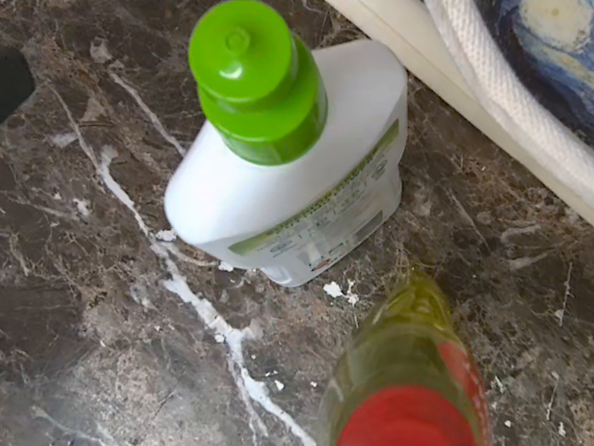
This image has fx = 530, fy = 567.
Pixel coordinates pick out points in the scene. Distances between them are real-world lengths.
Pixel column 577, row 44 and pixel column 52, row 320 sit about 11.9 inches from each other.
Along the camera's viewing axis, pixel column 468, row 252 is 11.5 inches out.
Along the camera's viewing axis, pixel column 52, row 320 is 12.9 inches out.
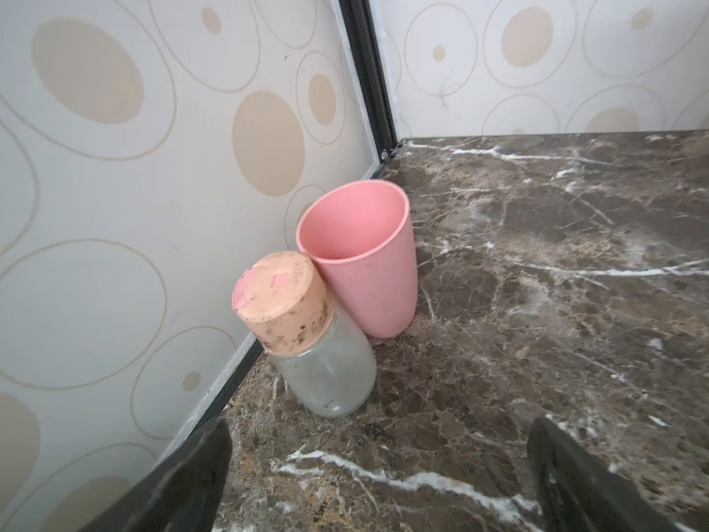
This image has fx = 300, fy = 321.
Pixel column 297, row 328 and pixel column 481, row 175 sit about 11.9 inches from each other.
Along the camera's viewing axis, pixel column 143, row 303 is 10.5 inches out.
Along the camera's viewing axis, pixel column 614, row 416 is 6.6 inches out.
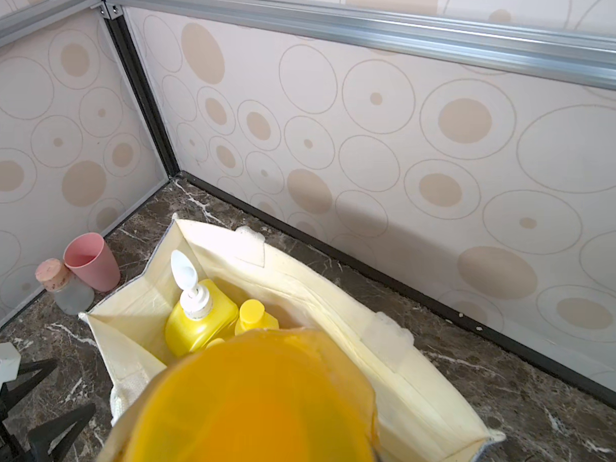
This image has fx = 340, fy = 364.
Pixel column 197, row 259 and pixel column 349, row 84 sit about 12.2 inches from each other.
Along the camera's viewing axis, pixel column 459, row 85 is 16.5 inches out.
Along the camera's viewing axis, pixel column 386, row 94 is 18.6 inches out.
